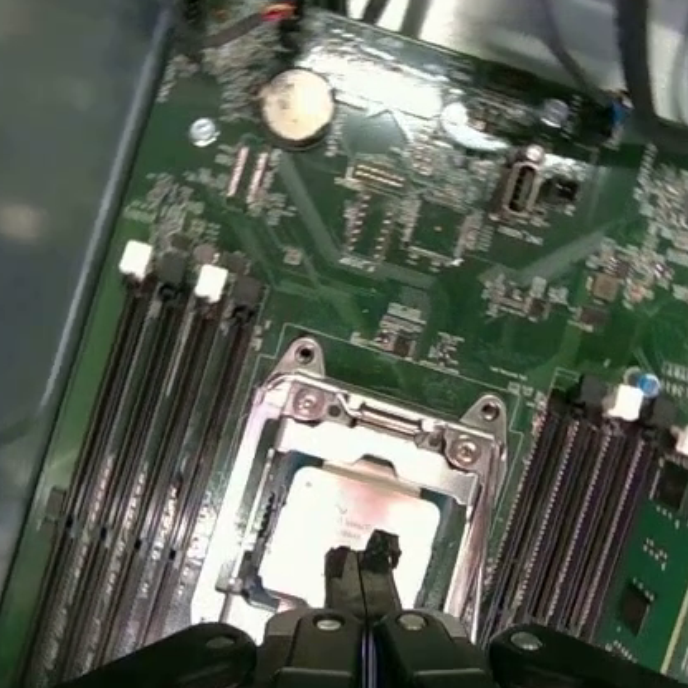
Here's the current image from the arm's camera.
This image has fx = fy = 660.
<question>How wide should I open the fingers to get around the round coin battery?</question>
<answer>Roughly 20 mm.</answer>
<question>Judging from the image, how far is the round coin battery at (296, 105) from the cpu at (331, 506)?</question>
<answer>Roughly 113 mm.</answer>
